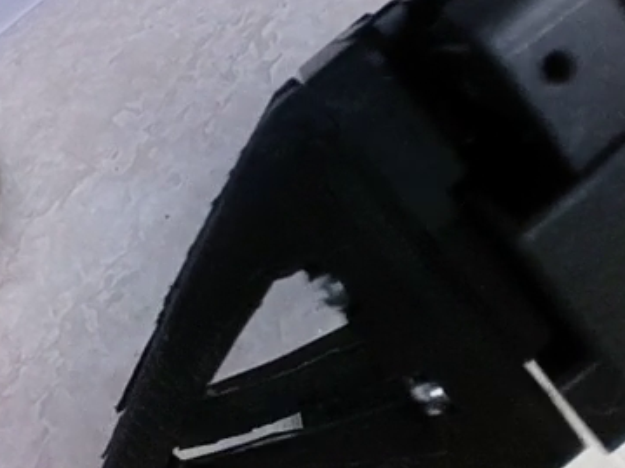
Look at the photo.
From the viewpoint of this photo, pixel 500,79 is 6 cm away.
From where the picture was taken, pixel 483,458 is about 9 cm away.
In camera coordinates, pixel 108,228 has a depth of 33 cm.
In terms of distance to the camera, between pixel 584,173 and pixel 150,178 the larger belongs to pixel 150,178.
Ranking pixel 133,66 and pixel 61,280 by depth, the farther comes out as pixel 133,66.
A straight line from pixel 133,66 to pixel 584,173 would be 40 cm long.
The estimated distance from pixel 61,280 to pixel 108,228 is 4 cm.
